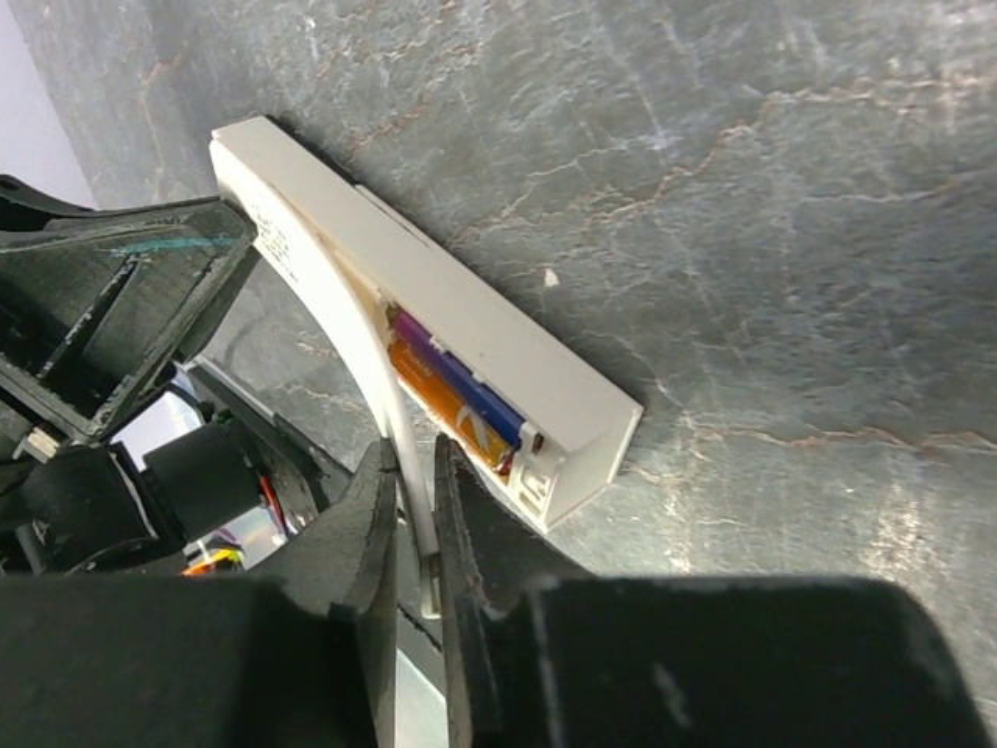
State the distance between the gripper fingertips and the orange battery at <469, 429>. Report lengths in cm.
1.2 cm
